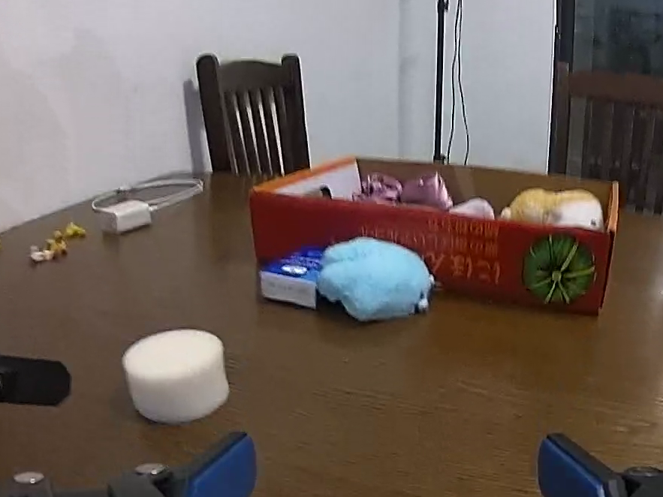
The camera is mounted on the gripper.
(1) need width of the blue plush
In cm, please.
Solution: The span of the blue plush from edge to edge is 8.3 cm.
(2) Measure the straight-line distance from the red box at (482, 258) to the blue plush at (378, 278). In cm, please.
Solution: The direct distance between the red box at (482, 258) and the blue plush at (378, 278) works out to 9.0 cm.
